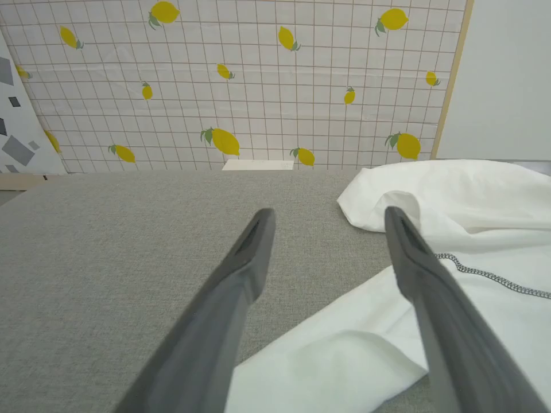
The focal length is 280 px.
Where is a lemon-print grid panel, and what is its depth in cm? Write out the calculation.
Location: (241, 86)
Endpoints: (23, 86), (447, 86)
Size in the image = 447 − 23 = 424 px
Actual size ≈ 125.7 cm
Distance = focal length × actual size / size in the image = 280 × 125.7 / 424 = 83.0 cm
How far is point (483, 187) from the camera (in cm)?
28.6
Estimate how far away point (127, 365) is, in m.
0.17
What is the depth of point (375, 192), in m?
0.30
